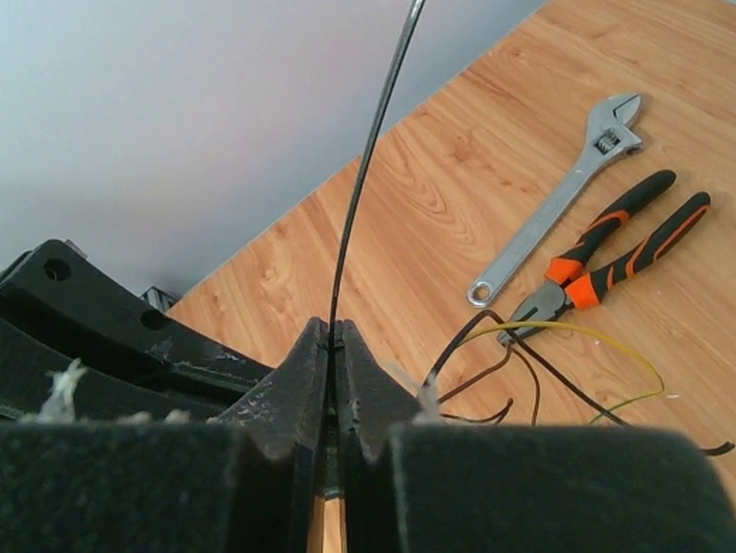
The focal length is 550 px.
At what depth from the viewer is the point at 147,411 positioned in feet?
0.48

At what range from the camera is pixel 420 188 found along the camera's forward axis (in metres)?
0.61

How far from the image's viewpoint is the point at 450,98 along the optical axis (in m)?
0.65

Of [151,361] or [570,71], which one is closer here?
[151,361]

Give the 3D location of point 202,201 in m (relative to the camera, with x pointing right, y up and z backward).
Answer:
(-0.210, 0.096, -0.680)

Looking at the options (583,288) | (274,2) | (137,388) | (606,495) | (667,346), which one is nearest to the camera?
(606,495)

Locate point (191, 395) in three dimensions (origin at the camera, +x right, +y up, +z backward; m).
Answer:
(-0.051, -0.034, -0.157)

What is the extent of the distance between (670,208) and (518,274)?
0.13 m

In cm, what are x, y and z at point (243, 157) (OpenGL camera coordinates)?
(-15.4, 14.7, -66.3)

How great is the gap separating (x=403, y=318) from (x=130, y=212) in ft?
1.19

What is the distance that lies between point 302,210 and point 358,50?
0.20 metres

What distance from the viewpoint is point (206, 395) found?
0.16m

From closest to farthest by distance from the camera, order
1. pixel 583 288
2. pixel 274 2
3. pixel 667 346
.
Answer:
pixel 667 346, pixel 583 288, pixel 274 2

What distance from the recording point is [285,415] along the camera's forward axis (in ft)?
0.27

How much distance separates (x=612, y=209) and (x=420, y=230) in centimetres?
18.8

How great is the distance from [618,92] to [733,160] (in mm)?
130

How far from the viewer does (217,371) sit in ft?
0.53

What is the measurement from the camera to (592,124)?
20.66 inches

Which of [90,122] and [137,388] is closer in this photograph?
[137,388]

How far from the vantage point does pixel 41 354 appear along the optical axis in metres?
0.14

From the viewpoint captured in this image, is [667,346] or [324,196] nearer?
[667,346]

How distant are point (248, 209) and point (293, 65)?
200 millimetres

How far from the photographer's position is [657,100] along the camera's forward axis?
1.705 ft
